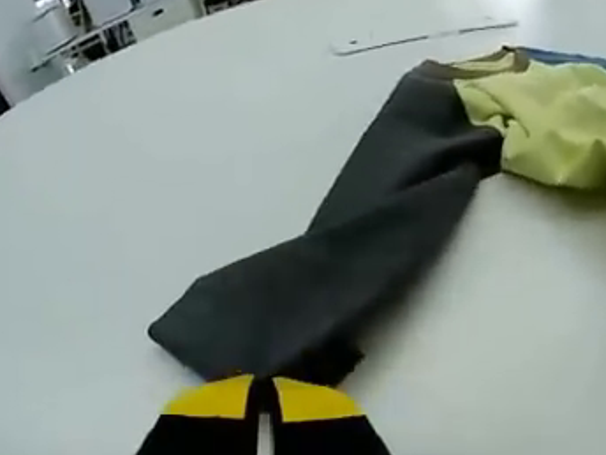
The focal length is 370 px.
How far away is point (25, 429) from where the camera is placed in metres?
0.17

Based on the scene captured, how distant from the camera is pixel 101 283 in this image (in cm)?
25.6

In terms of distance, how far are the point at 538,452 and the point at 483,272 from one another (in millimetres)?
105

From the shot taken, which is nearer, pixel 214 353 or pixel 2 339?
pixel 214 353

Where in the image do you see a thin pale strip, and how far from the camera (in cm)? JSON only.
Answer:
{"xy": [409, 37], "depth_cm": 45.3}

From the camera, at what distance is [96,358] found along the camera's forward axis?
8.04 inches

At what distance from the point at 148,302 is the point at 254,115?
0.24 metres

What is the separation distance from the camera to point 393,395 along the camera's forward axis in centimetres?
15.8

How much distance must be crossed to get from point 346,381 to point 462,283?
0.08 metres

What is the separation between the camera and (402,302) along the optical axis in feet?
0.63

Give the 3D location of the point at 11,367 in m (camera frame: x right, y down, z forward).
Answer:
(-0.220, 0.111, 0.206)

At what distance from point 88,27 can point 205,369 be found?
98.85 inches

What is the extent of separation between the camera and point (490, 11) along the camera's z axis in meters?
0.49

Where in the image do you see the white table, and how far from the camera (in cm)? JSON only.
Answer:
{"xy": [30, 268], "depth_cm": 29.3}

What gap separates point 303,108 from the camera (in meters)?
0.38

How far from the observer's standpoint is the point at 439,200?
21.3 cm

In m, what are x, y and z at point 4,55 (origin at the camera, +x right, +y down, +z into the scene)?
(-1.951, -1.170, 1.686)

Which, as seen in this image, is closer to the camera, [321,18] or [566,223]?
[566,223]

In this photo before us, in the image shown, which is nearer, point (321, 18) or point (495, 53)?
point (495, 53)
